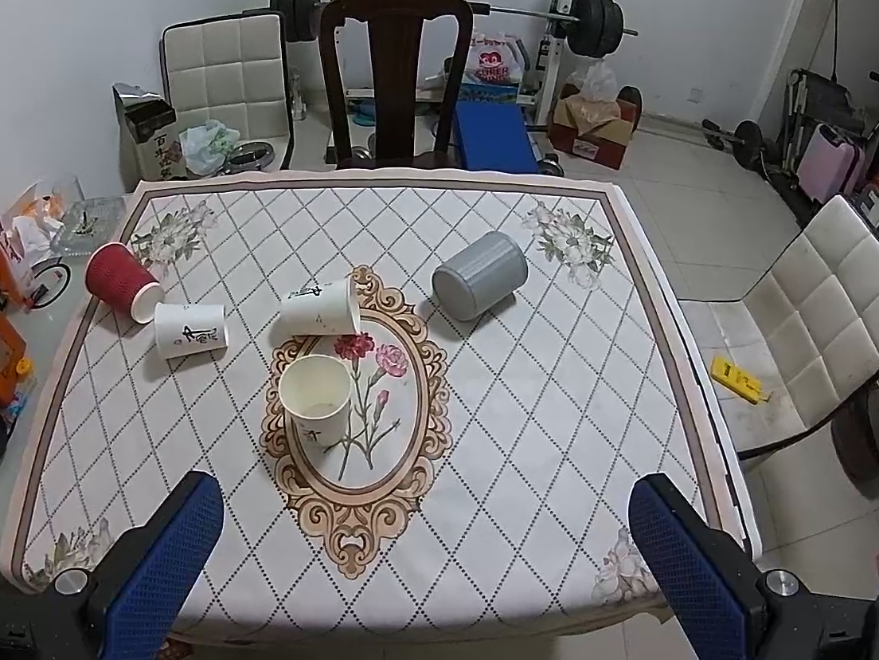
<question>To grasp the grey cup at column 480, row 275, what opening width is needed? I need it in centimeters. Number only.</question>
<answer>8.2</answer>
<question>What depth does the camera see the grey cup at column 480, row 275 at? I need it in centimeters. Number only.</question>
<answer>59.6</answer>
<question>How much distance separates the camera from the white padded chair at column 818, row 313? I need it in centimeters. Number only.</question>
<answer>86.1</answer>
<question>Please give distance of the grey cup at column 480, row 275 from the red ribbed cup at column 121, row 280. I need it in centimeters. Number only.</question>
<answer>47.8</answer>
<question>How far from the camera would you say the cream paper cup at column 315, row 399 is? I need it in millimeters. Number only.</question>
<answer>480</answer>
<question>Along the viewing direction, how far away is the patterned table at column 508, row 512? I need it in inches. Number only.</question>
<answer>19.4</answer>
